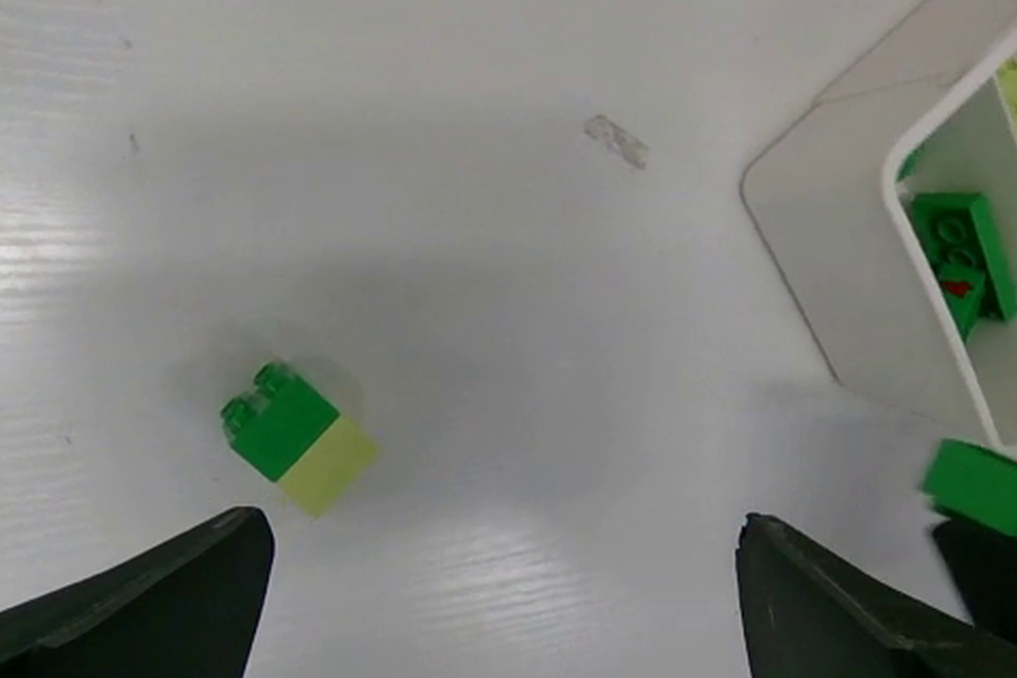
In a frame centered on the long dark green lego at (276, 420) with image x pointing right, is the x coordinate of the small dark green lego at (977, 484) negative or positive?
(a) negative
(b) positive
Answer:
(b)
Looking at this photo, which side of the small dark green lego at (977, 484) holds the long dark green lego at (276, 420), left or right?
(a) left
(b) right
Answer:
(a)
